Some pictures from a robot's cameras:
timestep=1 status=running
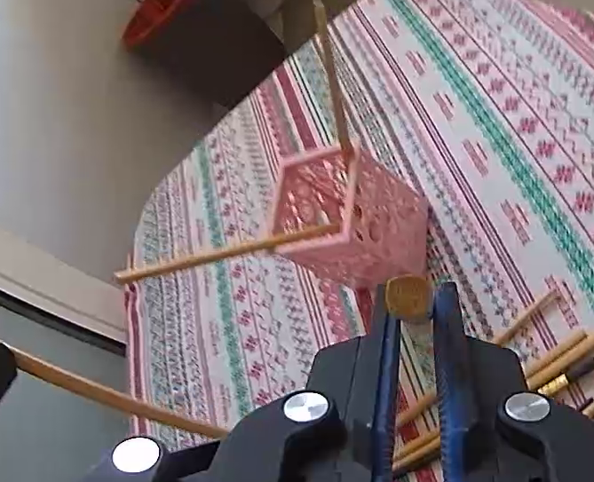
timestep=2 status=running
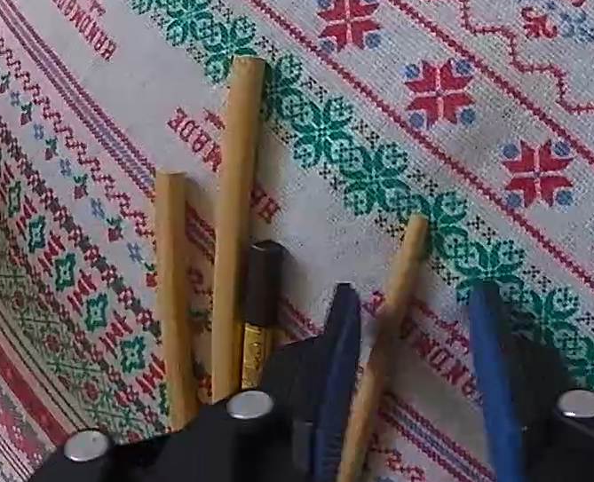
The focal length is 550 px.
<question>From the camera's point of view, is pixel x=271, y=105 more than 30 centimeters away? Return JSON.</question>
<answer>{"estimate": false}</answer>
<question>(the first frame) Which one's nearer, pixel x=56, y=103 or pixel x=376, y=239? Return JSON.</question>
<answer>{"estimate": "pixel x=376, y=239"}</answer>
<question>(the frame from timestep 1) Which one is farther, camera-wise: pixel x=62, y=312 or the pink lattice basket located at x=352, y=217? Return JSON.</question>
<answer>{"estimate": "pixel x=62, y=312"}</answer>
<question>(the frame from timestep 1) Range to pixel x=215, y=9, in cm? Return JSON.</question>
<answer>{"estimate_cm": 102.2}</answer>
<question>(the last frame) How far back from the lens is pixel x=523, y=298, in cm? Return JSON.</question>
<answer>{"estimate_cm": 11.5}</answer>
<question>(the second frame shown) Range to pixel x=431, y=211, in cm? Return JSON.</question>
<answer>{"estimate_cm": 12.0}</answer>
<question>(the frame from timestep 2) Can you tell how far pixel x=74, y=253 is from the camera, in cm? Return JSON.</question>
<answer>{"estimate_cm": 16.7}</answer>
